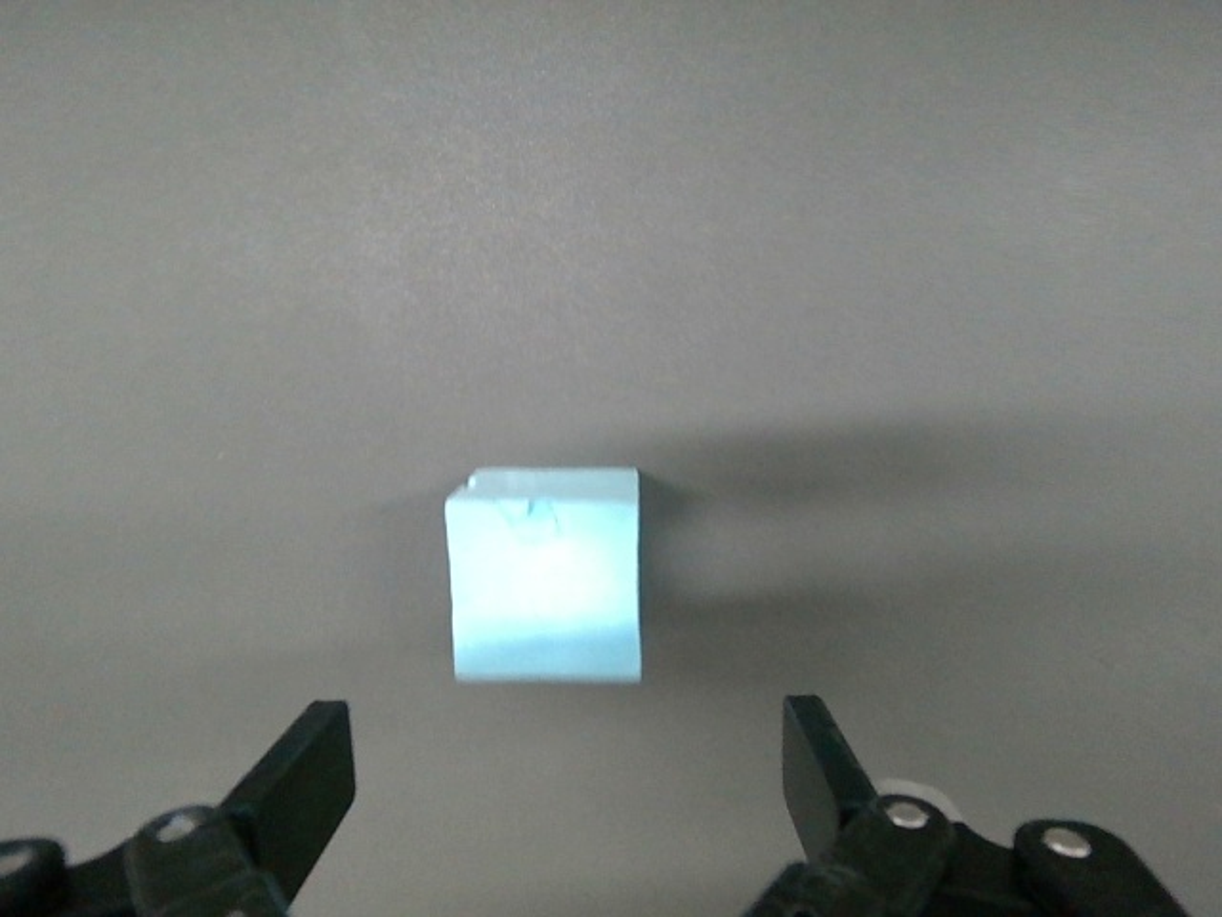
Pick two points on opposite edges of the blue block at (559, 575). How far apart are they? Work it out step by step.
Physical size ≈ 6.0 cm
Endpoints: (449, 575), (638, 575)
Size in pixels = 638 - 449 = 189 px
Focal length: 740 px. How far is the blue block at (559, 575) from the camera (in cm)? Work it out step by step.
Distance = focal length · physical size / size in pixels = 740 · 6.0 / 189 = 23.5 cm
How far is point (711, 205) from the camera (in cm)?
26.5
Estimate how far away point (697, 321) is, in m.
0.272
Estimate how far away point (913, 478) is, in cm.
28.0
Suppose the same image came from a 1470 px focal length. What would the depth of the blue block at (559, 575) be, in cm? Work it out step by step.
Distance = focal length · physical size / size in pixels = 1470 · 6.0 / 189 = 46.7 cm
